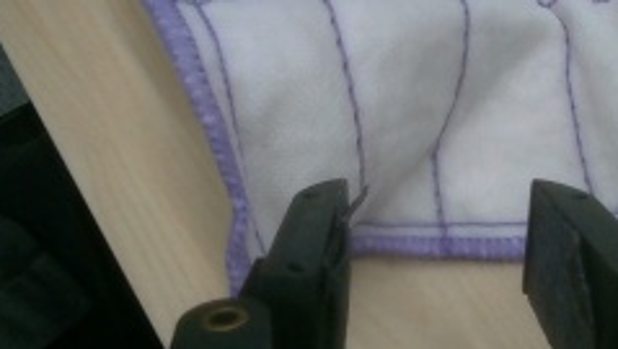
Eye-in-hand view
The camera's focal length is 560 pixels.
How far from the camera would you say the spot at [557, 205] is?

about 8.7 centimeters

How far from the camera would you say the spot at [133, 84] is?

about 21.6 centimeters

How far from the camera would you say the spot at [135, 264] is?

about 18.3 centimeters

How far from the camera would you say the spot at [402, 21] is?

about 15.9 centimeters

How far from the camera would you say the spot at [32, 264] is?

about 33.5 centimeters

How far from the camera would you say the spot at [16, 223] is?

about 35.5 centimeters

